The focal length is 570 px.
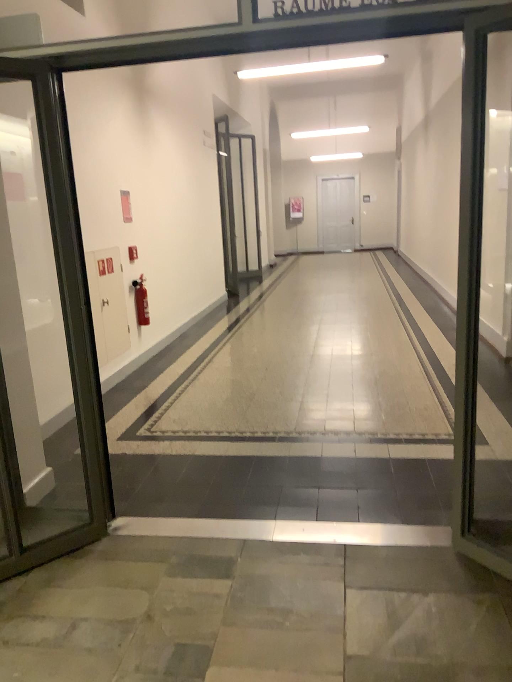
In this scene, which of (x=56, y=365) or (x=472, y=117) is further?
(x=56, y=365)

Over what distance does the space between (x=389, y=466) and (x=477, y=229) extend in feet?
5.60

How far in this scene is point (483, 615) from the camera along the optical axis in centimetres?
210

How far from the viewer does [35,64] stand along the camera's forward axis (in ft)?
7.60

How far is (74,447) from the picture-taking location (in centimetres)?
396

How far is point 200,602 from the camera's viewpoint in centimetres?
225

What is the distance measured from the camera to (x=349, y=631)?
2.05 meters

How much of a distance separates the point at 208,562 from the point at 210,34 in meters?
2.19

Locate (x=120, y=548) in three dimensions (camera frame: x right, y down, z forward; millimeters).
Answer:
(-625, 998, 2627)

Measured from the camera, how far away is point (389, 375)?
197 inches

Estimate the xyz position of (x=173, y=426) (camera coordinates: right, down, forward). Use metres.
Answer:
(-0.60, 0.68, 4.18)

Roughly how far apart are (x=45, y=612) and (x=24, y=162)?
111 inches

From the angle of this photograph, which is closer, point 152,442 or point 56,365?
point 152,442

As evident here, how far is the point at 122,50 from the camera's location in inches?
91.5

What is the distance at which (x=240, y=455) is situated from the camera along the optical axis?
3629mm

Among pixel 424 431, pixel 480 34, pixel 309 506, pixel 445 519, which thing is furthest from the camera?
pixel 424 431

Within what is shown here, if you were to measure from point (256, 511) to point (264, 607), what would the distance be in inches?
28.3

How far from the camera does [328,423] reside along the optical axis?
4.08 metres

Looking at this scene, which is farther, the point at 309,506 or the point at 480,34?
the point at 309,506

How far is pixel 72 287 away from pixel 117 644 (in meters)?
1.41

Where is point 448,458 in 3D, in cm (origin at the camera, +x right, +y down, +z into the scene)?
(117, 76, 344)

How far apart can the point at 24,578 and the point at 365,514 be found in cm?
160

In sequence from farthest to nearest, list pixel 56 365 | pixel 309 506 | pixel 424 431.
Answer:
1. pixel 56 365
2. pixel 424 431
3. pixel 309 506
